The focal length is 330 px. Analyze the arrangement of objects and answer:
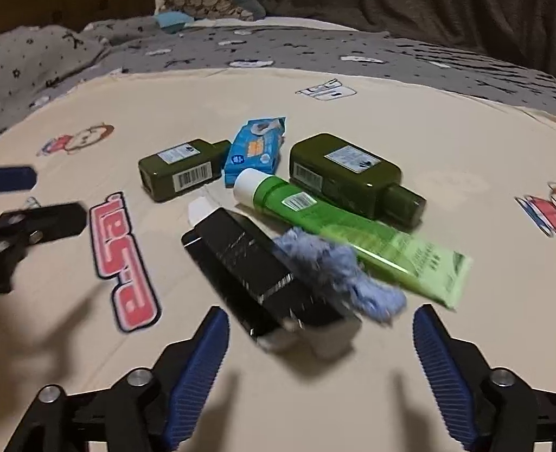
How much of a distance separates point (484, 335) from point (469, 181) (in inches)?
6.47

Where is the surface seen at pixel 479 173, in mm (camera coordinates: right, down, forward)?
(188, -50, 271)

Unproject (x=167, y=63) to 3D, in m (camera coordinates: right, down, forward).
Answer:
(-0.261, -0.367, 0.672)

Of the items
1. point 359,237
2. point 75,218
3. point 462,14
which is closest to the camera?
point 75,218

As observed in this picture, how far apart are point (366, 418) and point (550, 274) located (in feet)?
0.54

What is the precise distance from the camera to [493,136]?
336mm

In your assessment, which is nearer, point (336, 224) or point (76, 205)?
point (76, 205)

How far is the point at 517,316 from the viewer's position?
151 mm

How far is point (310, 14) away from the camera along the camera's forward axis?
132.9 centimetres

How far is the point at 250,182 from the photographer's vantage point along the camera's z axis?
0.23m

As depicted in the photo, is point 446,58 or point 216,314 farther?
point 446,58

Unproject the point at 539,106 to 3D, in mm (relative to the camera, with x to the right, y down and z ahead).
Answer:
(470, -225, 443)

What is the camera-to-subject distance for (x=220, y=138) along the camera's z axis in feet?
1.10

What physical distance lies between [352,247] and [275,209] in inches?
2.44

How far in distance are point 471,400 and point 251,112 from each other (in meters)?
0.39

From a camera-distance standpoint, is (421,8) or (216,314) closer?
(216,314)

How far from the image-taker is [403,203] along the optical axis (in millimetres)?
208

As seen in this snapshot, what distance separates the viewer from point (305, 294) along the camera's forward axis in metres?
0.14

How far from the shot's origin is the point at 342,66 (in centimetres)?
56.1

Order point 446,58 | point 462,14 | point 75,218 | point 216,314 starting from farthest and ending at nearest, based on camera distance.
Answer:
point 462,14
point 446,58
point 75,218
point 216,314

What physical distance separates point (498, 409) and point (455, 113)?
1.398ft

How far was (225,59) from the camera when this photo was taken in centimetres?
64.0

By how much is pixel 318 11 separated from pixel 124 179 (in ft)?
4.69
